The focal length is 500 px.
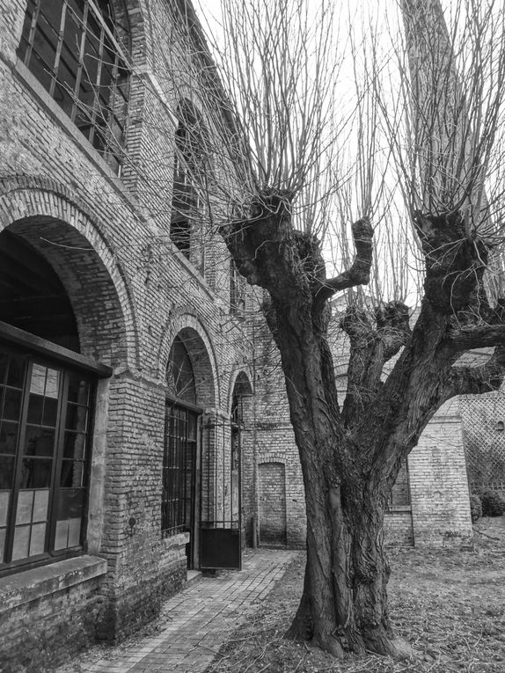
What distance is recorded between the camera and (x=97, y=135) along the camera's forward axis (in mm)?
7070

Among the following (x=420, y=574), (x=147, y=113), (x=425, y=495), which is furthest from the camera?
(x=425, y=495)

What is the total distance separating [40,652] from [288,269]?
13.6ft

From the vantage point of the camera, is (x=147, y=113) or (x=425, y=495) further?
(x=425, y=495)

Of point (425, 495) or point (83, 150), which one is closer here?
point (83, 150)

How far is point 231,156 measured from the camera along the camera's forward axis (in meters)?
4.80

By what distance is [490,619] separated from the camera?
5801 millimetres

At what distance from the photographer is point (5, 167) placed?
4.23 meters

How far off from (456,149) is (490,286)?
2605mm

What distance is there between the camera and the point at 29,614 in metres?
4.47

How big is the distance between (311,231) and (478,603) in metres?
5.35

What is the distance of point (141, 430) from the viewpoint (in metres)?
6.39

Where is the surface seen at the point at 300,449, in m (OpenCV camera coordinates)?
(0.48, 1.15, 5.07)

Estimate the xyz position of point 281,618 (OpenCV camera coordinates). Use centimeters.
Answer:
(33, 323, 577)

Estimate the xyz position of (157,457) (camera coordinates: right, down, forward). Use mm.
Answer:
(-1282, 1645, 6809)

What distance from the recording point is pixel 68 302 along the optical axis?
696 centimetres

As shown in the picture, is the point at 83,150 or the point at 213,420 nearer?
the point at 83,150

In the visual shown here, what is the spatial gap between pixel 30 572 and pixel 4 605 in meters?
0.58

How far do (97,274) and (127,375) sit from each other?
1.26m

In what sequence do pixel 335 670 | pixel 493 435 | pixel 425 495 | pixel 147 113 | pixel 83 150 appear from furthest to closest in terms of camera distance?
1. pixel 493 435
2. pixel 425 495
3. pixel 147 113
4. pixel 83 150
5. pixel 335 670

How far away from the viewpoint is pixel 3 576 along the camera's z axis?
4.46 m

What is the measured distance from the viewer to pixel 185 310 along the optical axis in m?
8.27

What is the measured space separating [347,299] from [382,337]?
1.06 m
